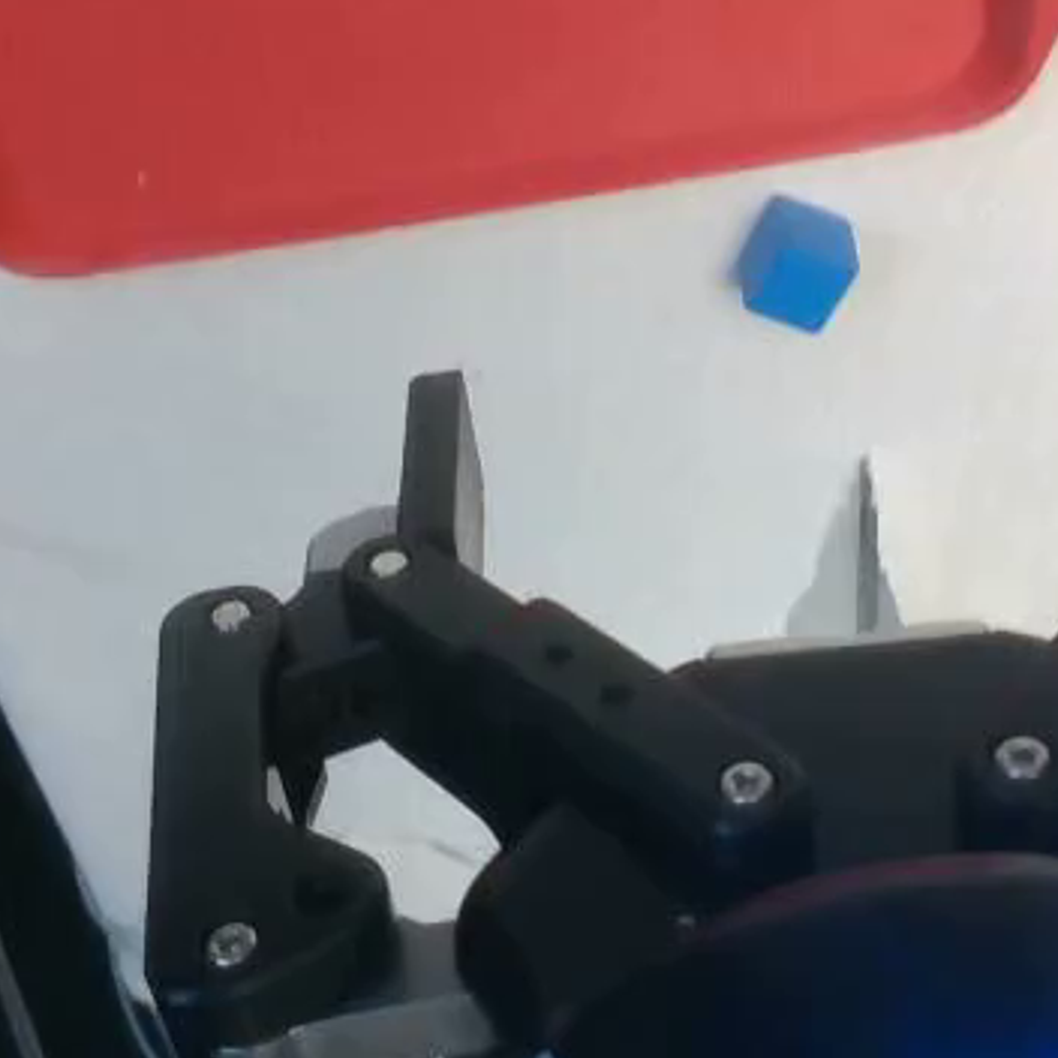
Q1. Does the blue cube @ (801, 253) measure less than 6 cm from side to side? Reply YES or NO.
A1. YES.

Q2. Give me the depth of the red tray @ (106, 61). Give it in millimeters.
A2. 578 mm.

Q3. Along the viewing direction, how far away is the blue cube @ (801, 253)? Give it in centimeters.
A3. 58.9 cm.

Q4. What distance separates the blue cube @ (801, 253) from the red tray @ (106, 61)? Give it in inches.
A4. 9.0 in.

